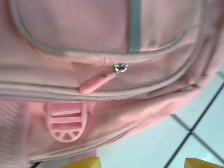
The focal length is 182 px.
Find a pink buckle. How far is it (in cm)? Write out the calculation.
Location: (64, 125)
Edges: (46, 123), (86, 122)
Span in pixels = sqrt((86 - 46)**2 + (123 - 122)**2) = 40 px
Real span ~ 3.2 cm
Depth = focal length * real span / span in pixels = 182 * 3.2 / 40 = 14.6 cm
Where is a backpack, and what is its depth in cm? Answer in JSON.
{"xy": [107, 45], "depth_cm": 13.5}
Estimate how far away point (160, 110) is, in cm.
17.6
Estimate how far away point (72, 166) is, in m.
0.078
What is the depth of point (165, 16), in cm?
15.1
